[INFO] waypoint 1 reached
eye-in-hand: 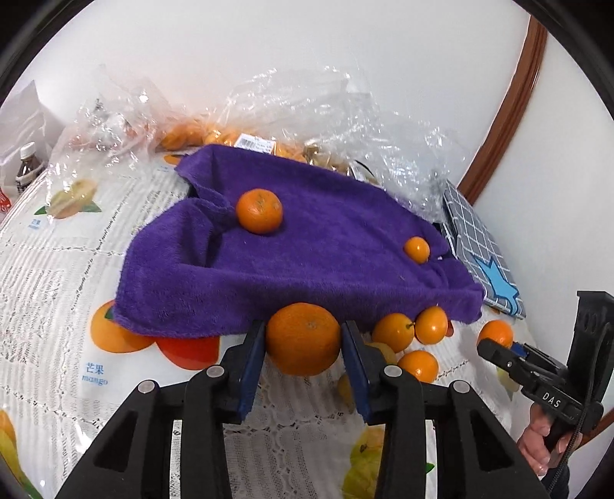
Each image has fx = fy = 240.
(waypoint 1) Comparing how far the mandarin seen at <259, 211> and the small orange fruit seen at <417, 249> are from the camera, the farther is the small orange fruit.
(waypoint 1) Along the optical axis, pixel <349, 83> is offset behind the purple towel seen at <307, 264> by 15.8 cm.
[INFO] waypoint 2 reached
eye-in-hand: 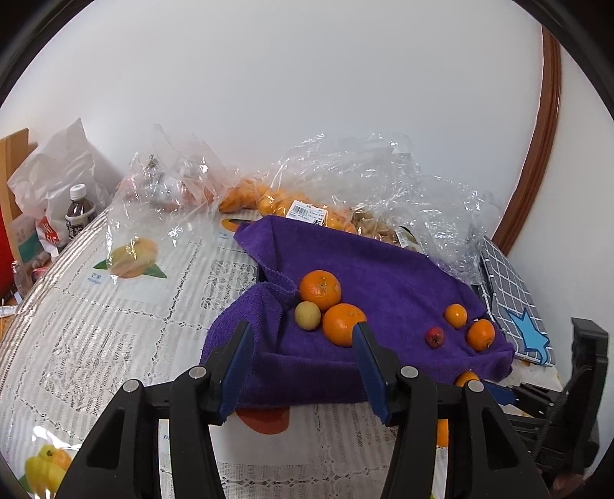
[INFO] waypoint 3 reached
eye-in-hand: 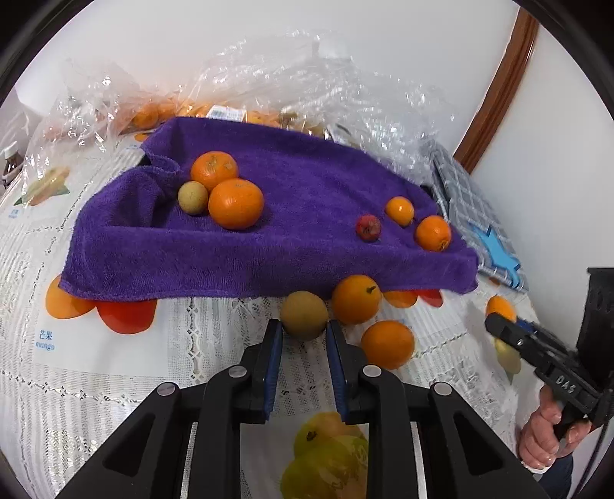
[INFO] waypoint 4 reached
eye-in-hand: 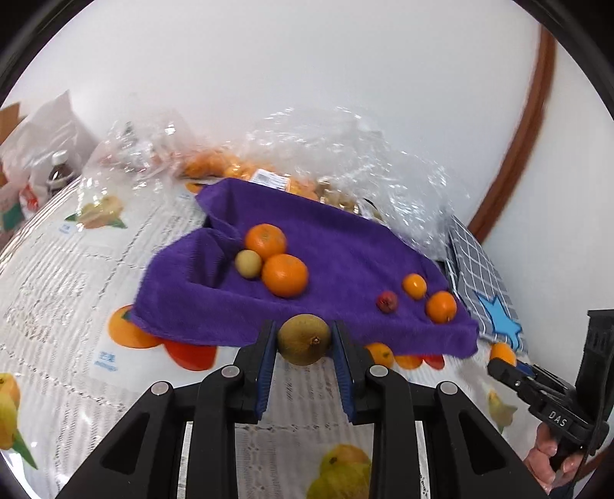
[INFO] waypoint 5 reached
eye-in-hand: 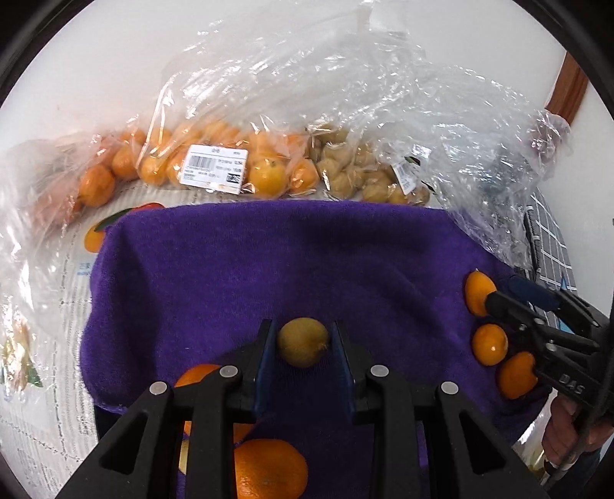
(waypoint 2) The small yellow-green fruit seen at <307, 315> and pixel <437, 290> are 25.3 cm apart.
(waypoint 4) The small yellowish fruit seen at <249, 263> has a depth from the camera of 20.0 cm.
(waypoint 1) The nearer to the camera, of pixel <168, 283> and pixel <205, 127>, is pixel <168, 283>.
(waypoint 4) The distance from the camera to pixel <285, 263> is 20.3 cm.
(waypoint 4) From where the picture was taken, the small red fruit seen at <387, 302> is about 24.0 cm away.
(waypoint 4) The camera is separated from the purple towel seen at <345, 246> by 33.1 cm.
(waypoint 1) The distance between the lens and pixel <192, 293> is 11.4 cm.
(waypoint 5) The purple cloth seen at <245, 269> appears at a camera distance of 15.0 cm.
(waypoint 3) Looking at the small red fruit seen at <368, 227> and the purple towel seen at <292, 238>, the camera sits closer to the purple towel.
